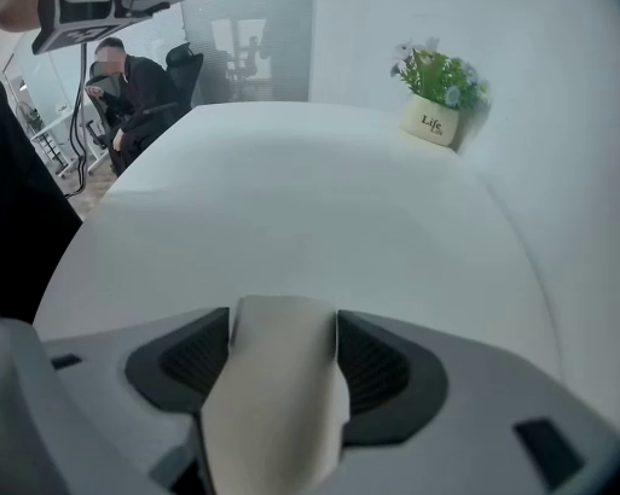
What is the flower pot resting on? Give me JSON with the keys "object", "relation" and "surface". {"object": "flower pot", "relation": "on", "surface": "white table"}
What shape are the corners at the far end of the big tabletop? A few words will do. Rounded
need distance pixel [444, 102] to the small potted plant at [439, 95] approximately 1.4cm
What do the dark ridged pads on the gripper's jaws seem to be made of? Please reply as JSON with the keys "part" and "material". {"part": "gripper pads", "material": "rubber or soft plastic"}
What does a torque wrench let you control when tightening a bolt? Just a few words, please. How much turning force is applied
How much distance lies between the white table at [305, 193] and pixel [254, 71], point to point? approximately 133.2cm
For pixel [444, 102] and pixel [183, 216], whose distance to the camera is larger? pixel [444, 102]
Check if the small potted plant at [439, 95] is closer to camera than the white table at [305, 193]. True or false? false
